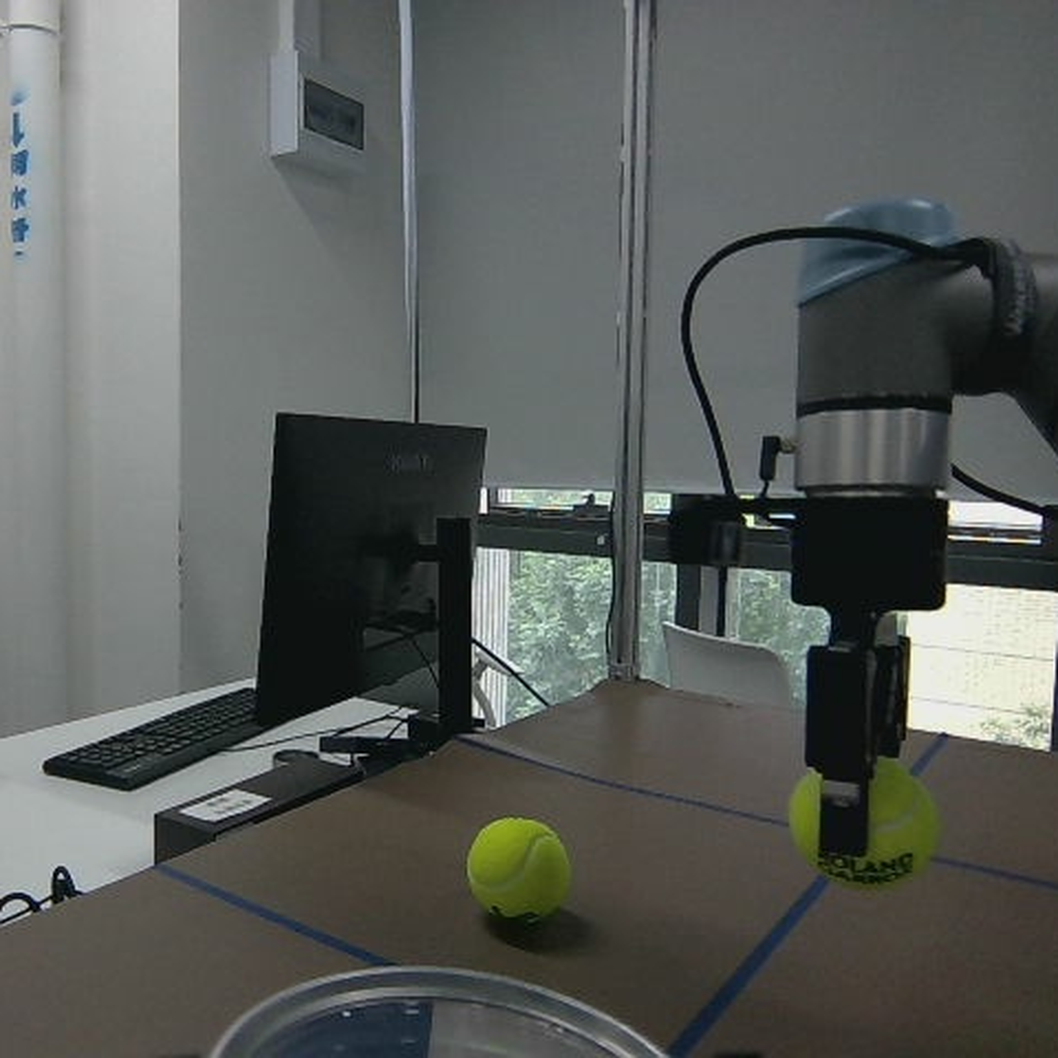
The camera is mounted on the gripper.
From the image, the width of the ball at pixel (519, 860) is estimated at 7 centimeters.
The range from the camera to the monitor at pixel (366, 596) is 118 centimeters.
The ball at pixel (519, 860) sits 66 centimeters from the camera.
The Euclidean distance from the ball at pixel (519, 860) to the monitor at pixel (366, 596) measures 55 centimeters.
